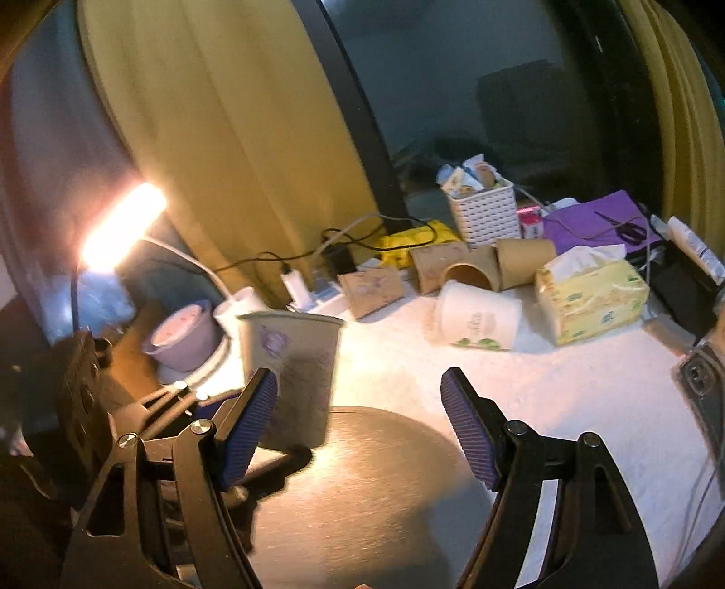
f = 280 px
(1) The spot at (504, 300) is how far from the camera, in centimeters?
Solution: That's 25 centimeters.
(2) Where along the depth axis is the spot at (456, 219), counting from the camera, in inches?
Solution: 16 inches.
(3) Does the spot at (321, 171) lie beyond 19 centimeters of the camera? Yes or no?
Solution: Yes.
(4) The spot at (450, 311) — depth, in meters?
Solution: About 0.27 meters.
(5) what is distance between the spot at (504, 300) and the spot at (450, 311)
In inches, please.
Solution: roughly 2 inches
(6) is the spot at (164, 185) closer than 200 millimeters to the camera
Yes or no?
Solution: No.
